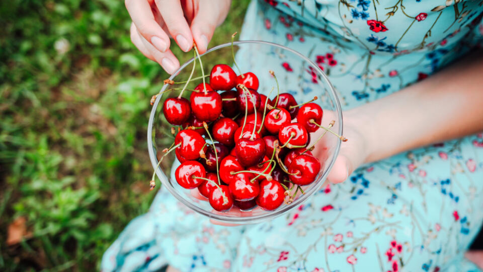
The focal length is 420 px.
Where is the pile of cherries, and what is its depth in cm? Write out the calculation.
Position in the image: (242, 142)
Edge pixels: (163, 112), (319, 170)
Span in the image = √((319 − 163)² + (170 − 112)²) = 166 px
True span ≈ 13.2 cm
Distance from the camera = focal length × true span / span in the image = 420 × 13.2 / 166 = 33.4 cm
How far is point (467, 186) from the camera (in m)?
0.410
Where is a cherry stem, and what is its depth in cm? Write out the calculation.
Position in the image: (214, 148)
Edge pixels: (206, 122), (221, 183)
Span in the image = √((221 − 206)² + (183 − 122)²) = 63 px
True span ≈ 4.9 cm
Distance from the camera = focal length × true span / span in the image = 420 × 4.9 / 63 = 32.7 cm
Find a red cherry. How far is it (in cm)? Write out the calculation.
Position in the image: (304, 170)
Edge pixels: (291, 181), (316, 158)
Span in the image = √((316 − 291)² + (181 − 158)²) = 34 px
True span ≈ 2.6 cm
Distance from the camera = focal length × true span / span in the image = 420 × 2.6 / 34 = 32.1 cm
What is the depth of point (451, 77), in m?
0.413
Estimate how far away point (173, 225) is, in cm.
45.5
